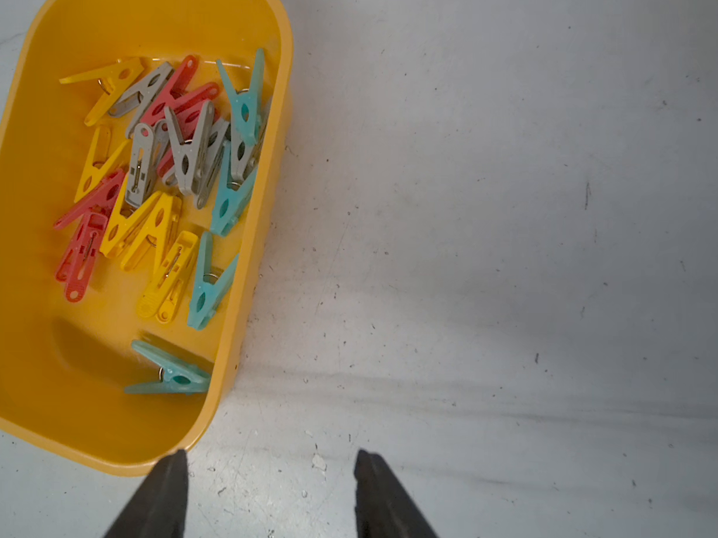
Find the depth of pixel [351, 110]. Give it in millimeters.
It's about 252 mm away.
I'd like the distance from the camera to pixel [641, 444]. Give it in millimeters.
Pixel [641, 444] sits about 232 mm away.
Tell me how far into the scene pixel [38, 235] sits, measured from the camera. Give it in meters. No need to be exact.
Roughly 0.22 m from the viewpoint.
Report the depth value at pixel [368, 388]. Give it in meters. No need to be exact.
Roughly 0.23 m from the viewpoint.
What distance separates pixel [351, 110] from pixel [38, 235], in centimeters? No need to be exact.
That's roughly 22 cm.
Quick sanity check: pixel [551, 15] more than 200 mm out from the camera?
Yes
